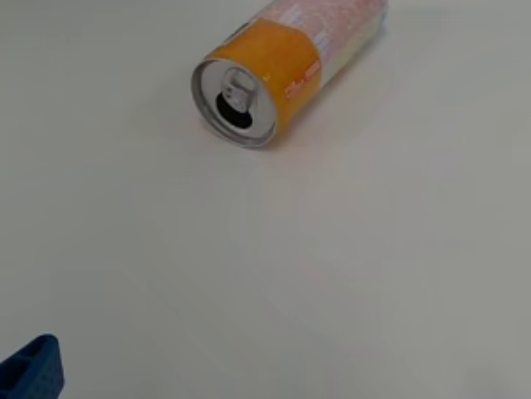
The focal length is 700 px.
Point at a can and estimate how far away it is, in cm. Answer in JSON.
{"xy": [261, 78], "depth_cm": 33.2}
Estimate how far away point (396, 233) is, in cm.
30.8
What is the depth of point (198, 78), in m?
0.35
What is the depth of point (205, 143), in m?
0.36
